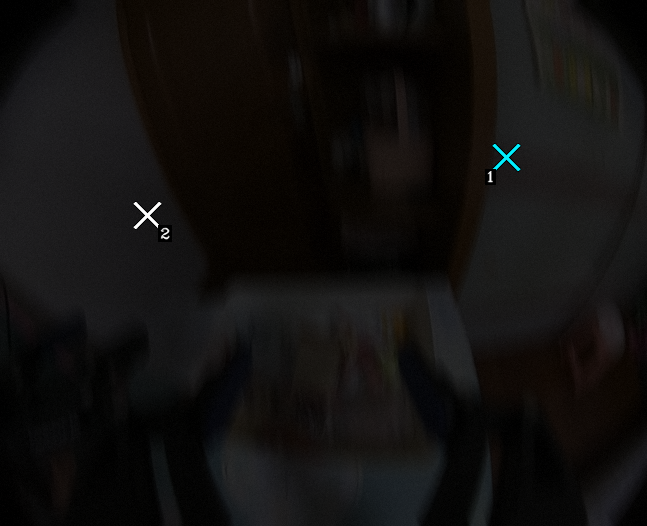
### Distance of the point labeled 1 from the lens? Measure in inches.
14.0

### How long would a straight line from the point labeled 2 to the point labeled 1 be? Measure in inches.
55.4

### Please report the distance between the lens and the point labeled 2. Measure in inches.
38.7

